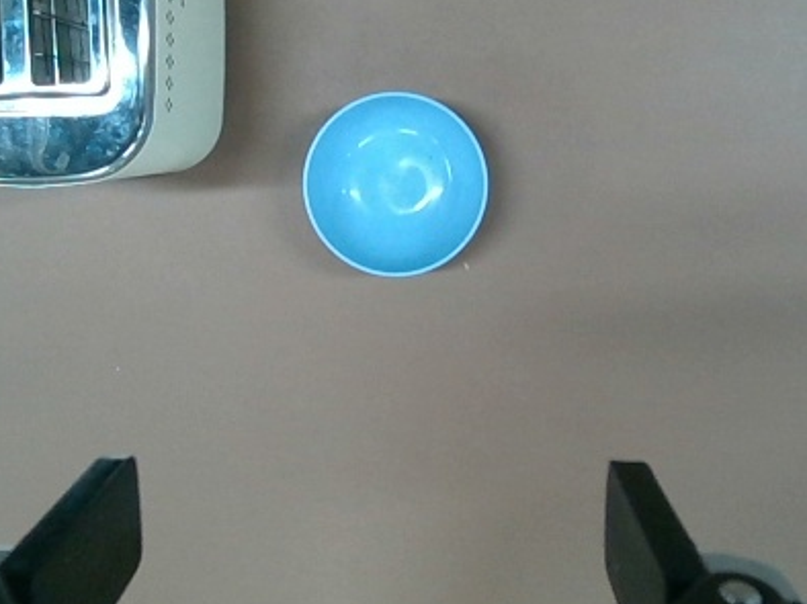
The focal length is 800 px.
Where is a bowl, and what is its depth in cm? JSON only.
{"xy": [396, 175], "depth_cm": 61.7}
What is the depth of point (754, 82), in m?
0.62
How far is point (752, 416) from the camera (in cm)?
63.7
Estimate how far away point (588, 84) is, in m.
0.62
